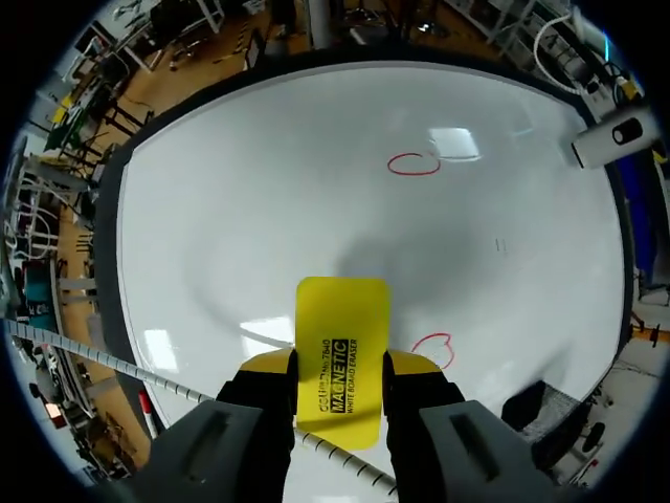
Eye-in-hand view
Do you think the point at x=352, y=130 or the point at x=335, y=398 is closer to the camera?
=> point at x=335, y=398
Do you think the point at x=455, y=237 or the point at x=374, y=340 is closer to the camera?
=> point at x=374, y=340
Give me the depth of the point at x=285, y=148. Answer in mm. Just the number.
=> 183
